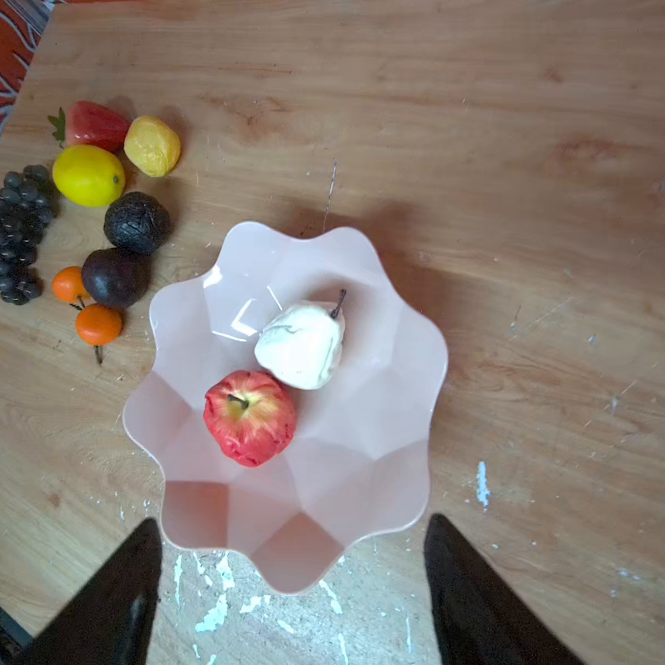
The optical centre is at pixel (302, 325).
Estimate the position of the red apple with respect to the gripper's fingertips: three numbers x, y, z in centimetres, camera axes x right, y down, z forward. Answer: (-3.1, 1.5, 17.6)
What are the camera-frame x, y, z coordinates of the pale pear, in centimetres? The axes are x right, y down, z forward. Answer: (0.6, 1.6, 26.6)
